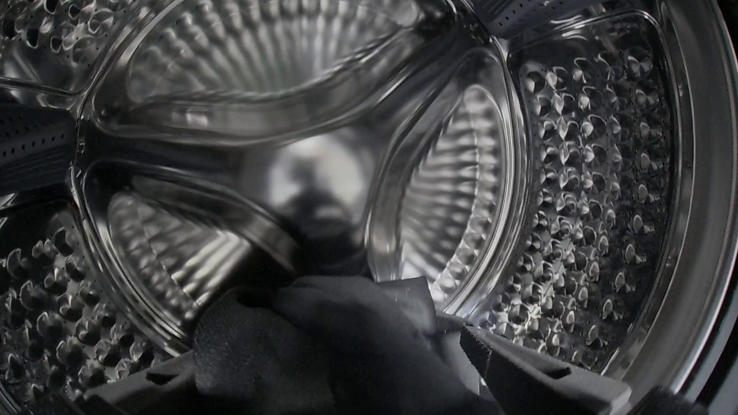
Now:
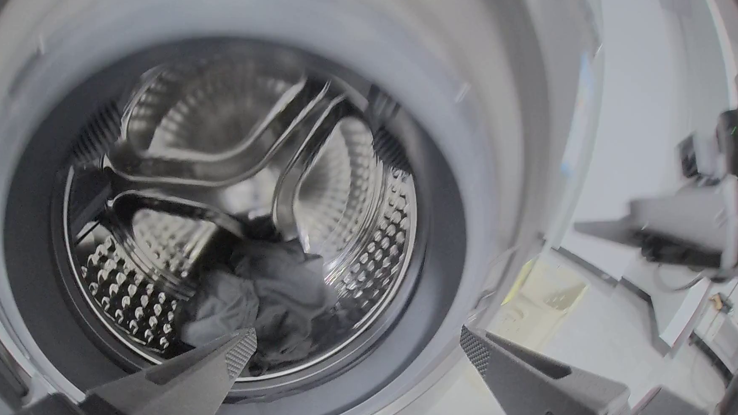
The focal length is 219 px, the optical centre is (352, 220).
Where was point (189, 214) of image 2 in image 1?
[205, 214]
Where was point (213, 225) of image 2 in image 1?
[246, 242]
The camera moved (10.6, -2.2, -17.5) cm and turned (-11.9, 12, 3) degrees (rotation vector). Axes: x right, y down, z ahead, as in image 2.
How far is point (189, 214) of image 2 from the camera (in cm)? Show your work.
Match in image 1: (205, 214)
Lens distortion: too large to triangulate
Depth ≈ 30.0 cm
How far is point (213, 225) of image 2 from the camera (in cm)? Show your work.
Match in image 1: (246, 242)
Lens distortion: too large to triangulate
Depth ≈ 32.4 cm
